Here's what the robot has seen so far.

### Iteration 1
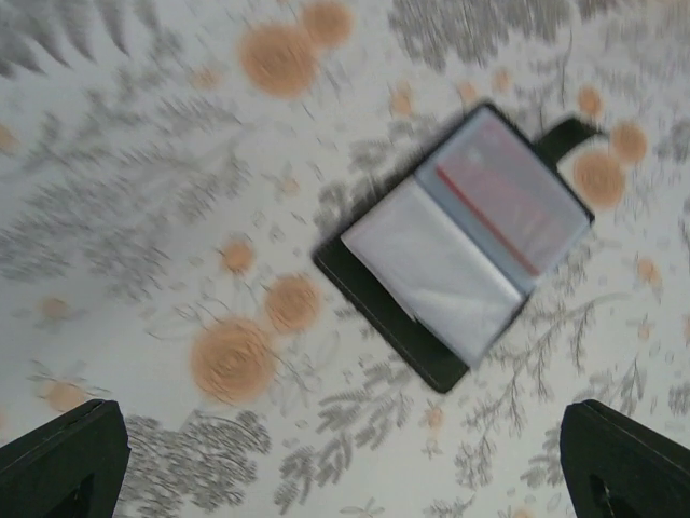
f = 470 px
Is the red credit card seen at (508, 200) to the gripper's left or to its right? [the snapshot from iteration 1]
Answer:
Right.
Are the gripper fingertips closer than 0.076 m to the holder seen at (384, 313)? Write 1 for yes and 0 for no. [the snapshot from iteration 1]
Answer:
0

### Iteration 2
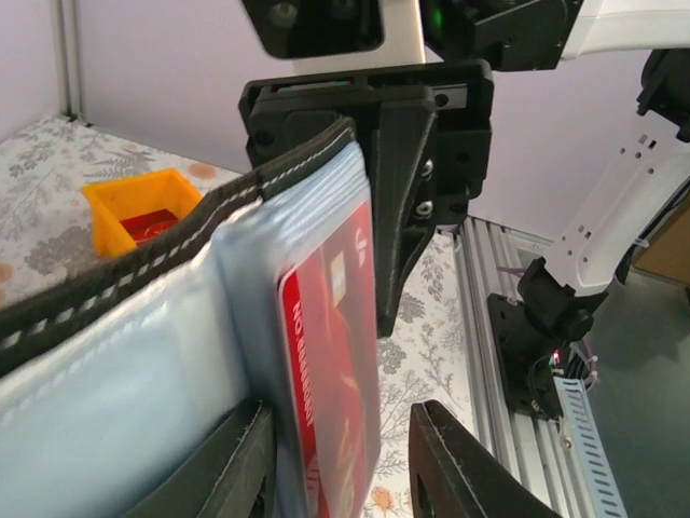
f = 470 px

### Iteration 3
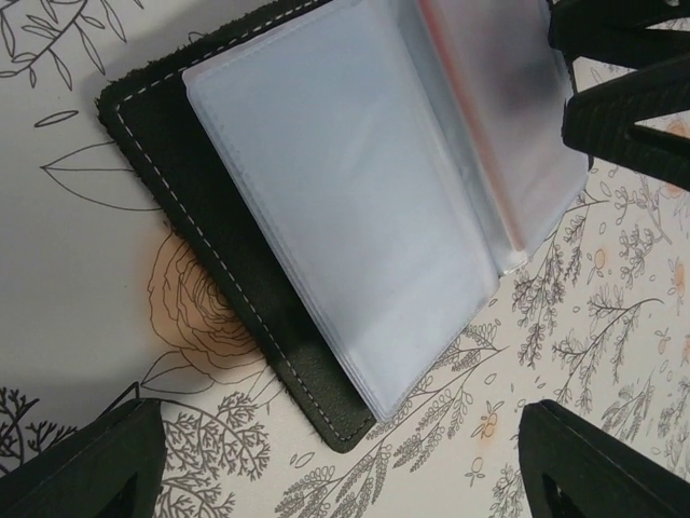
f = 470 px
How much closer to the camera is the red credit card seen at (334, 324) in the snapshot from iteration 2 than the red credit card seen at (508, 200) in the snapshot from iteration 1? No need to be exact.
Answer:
0.17 m.
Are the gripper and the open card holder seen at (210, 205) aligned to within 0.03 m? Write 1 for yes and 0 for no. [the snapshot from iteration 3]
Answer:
0
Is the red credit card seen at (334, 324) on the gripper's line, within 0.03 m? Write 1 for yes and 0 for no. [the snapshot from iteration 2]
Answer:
1
